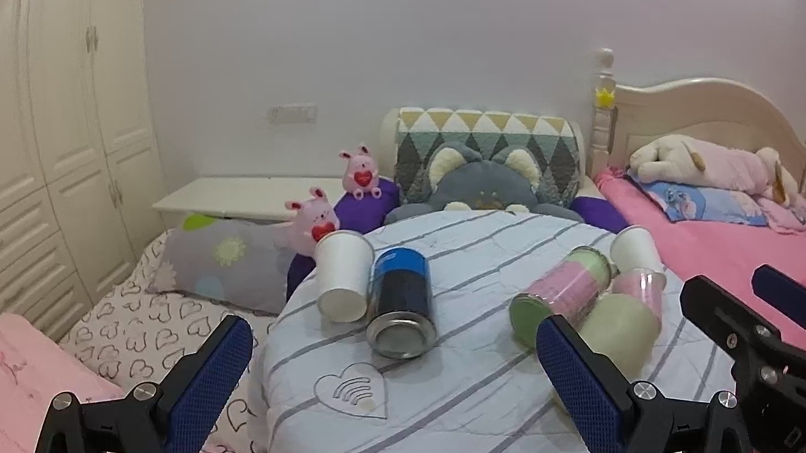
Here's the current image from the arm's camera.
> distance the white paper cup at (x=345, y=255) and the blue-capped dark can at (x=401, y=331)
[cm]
Looks like 11.5 cm.
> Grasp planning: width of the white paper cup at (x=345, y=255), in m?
Around 0.058 m across.
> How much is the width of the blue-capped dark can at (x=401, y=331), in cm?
My estimate is 5.8 cm.
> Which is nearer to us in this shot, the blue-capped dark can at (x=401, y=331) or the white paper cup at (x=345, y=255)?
The blue-capped dark can is nearer the lens.
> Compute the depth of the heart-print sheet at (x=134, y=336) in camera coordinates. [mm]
That's 833 mm.
